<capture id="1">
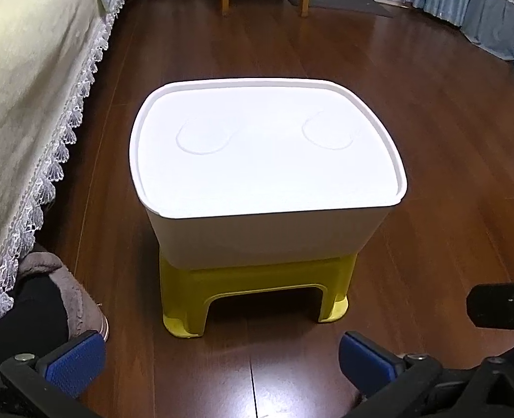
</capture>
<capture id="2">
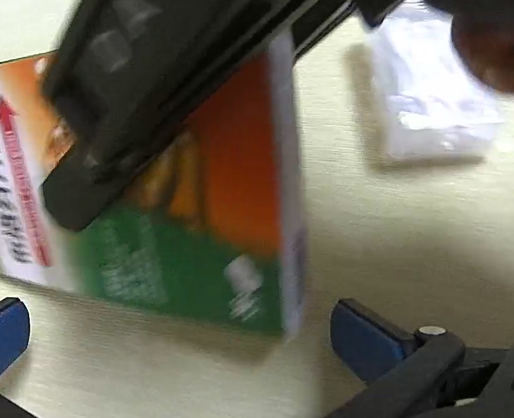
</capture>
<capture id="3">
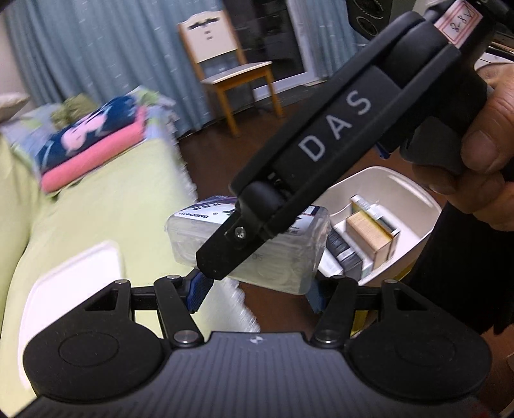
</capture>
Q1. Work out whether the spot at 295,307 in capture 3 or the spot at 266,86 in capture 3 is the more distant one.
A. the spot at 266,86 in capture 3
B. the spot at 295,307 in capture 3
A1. A

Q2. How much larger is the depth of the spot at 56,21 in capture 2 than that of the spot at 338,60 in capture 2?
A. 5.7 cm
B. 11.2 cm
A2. A

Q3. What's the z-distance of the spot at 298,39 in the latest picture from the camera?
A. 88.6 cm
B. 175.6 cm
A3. B

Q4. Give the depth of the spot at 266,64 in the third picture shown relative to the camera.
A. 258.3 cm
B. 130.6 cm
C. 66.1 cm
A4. B

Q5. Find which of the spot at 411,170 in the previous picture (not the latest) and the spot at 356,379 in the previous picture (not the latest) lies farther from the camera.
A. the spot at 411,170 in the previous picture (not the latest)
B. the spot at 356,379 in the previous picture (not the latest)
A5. A

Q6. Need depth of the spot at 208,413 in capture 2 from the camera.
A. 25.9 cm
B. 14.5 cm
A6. B

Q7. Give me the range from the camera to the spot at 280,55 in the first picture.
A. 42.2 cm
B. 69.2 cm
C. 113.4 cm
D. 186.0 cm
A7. C

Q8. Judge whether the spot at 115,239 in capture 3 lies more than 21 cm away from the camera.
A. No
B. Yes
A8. B

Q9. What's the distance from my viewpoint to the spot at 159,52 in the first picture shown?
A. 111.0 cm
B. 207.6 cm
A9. A

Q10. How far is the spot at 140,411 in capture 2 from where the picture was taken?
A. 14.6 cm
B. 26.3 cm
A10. A

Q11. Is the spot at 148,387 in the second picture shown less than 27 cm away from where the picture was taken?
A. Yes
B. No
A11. A

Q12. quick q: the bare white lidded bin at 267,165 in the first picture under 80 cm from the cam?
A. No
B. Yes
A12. B

